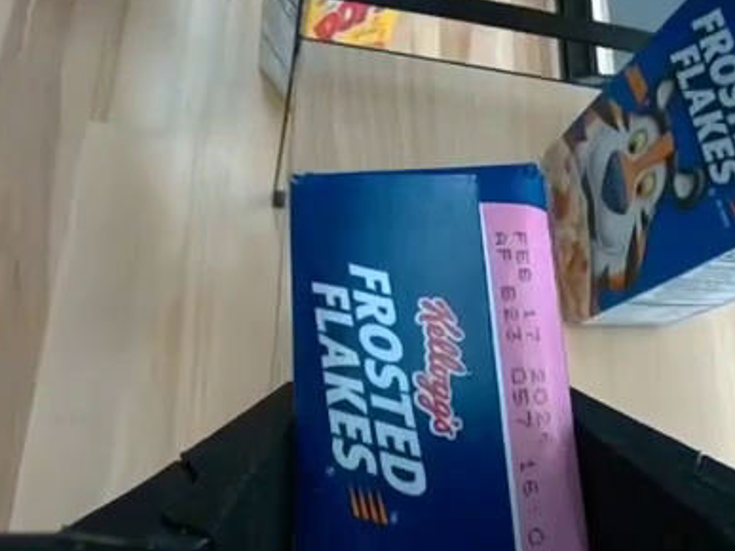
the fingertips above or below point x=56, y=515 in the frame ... above
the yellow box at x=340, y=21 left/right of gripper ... left
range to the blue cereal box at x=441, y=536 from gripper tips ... 0.032 m
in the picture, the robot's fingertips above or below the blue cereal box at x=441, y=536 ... above
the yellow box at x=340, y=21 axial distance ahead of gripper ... 0.277 m
